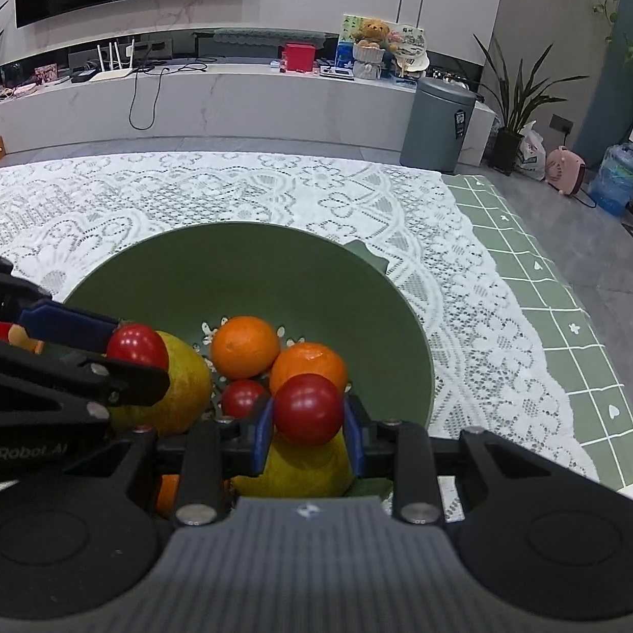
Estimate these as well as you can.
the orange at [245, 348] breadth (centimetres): 4.2
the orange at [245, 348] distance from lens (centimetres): 22.3
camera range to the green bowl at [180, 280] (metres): 0.241
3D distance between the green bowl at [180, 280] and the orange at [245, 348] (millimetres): 66
